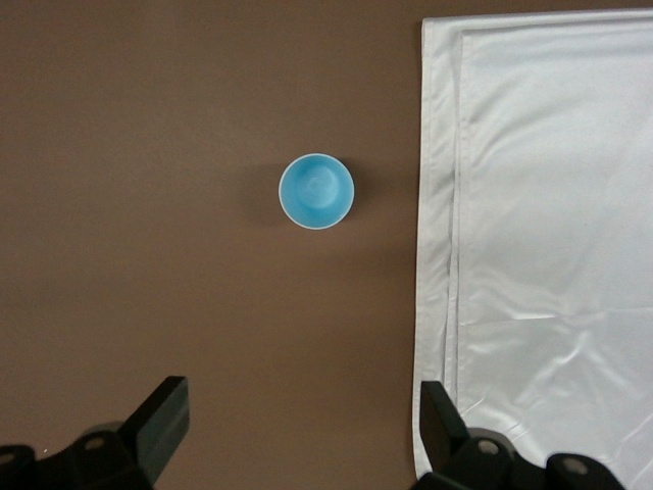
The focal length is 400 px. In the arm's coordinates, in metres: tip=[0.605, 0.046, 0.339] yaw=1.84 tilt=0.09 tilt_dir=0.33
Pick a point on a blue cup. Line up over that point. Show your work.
Blue cup: pixel (316, 186)
Where the gripper would land: (320, 250)
Offset right in the image ≈ -0.002 m
Offset up in the image ≈ 0.080 m
Image right, in the arm's axes = (cos(yaw), sin(yaw)) = (cos(1.84), sin(1.84)) = (-0.266, 0.964)
Image up, in the arm's axes = (-sin(yaw), cos(yaw)) = (-0.964, -0.266)
Move = offset right × image right + offset up × image up = -0.002 × (-0.266, 0.964) + 0.080 × (-0.964, -0.266) = (-0.077, -0.023) m
Target = tip + move = (0.605, 0.046) + (-0.077, -0.023) = (0.528, 0.023) m
Distance to move = √((-0.077)² + (-0.023)²) = 0.080 m
Already lined up (within 0.02 m)? 0.080 ≥ 0.02, so no
